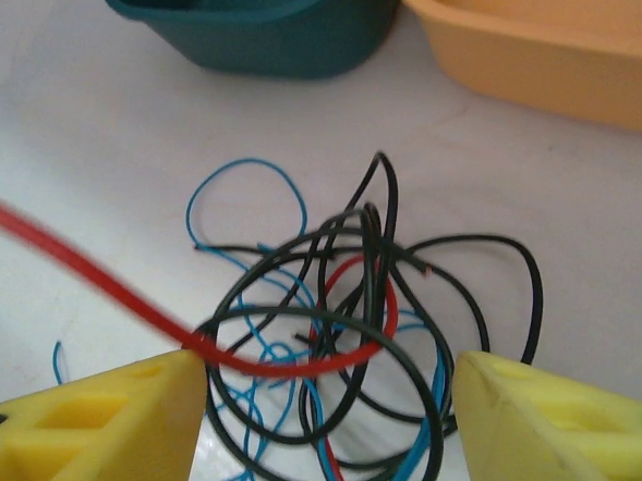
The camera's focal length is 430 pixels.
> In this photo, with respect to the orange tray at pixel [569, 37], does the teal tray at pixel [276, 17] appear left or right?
left
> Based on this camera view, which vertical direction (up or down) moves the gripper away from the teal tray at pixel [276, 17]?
down
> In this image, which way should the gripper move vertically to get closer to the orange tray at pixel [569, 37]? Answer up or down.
up
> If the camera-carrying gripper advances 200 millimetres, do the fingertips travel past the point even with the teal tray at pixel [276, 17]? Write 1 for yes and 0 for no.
1
